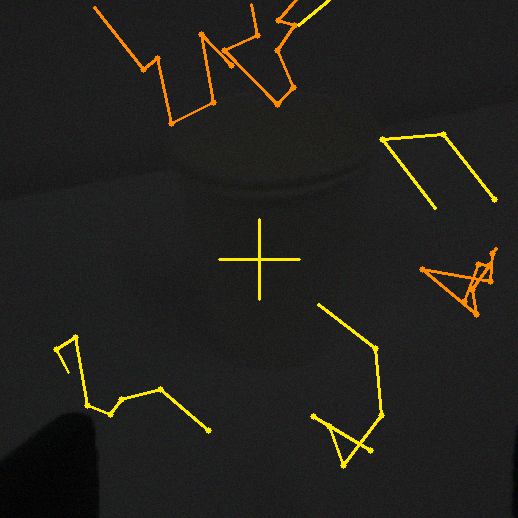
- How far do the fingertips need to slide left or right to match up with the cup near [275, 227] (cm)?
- left: 0.9 cm
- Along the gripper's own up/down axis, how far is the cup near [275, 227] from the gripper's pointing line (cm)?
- up: 0.7 cm
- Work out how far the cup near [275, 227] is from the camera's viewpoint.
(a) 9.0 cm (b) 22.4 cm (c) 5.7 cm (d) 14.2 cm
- b
